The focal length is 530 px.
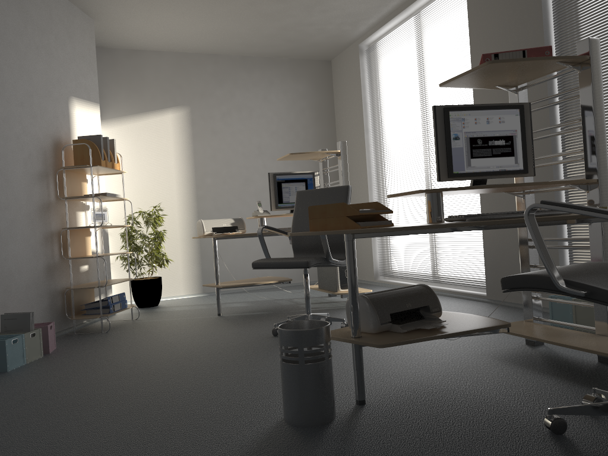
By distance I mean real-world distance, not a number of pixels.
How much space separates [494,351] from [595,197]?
38.3 inches

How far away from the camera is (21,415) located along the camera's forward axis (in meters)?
2.35

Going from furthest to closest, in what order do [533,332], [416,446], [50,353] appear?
[50,353]
[533,332]
[416,446]

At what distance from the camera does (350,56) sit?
665cm

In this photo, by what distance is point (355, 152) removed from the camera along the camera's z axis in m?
6.67

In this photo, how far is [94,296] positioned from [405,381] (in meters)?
3.37

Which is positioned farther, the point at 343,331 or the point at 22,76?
the point at 22,76

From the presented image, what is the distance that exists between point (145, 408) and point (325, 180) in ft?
11.8

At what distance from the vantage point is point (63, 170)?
4.35m

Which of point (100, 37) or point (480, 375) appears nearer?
point (480, 375)

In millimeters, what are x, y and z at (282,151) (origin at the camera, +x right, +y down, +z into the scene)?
(-276, -997, 6884)

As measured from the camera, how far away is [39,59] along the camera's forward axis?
4.34 m

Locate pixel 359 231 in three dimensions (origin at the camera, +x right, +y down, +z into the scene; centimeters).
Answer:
(21, 1, 202)

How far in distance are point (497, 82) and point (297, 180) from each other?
2.65m

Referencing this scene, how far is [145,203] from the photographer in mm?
6243

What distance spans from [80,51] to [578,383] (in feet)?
16.1

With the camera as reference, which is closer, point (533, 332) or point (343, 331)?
point (343, 331)

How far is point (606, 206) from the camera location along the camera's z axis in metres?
2.33

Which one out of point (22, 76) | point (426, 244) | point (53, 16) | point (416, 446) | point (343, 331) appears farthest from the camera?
point (426, 244)

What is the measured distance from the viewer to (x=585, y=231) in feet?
12.0

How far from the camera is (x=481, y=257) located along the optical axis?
15.4 ft

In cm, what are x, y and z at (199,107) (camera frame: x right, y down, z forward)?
(-129, -148, 650)

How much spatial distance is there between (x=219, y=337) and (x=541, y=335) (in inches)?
84.9
